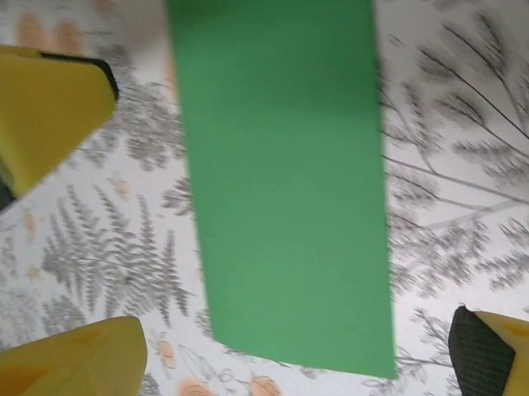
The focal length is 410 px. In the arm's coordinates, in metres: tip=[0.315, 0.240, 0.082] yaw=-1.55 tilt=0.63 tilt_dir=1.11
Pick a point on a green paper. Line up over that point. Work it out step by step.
Green paper: pixel (269, 6)
Where the gripper would land: (400, 247)
Gap right in the picture ≈ -0.053 m
Gap up in the picture ≈ 0.092 m
Picture right, in the arm's axes = (cos(yaw), sin(yaw)) = (cos(-1.55), sin(-1.55)) = (0.021, -1.000)
Picture up, in the arm's axes = (-sin(yaw), cos(yaw)) = (1.000, 0.021)
Move = gap right * picture right + gap up * picture up = -0.053 * (0.021, -1.000) + 0.092 * (1.000, 0.021) = (0.091, 0.055) m
New position = tip + move = (0.315, 0.240) + (0.091, 0.055) = (0.406, 0.295) m
Length of the move = sqrt(0.091^2 + 0.055^2) = 0.106 m
Lined up before the move (within 0.02 m)? 0.106 >= 0.02, so no
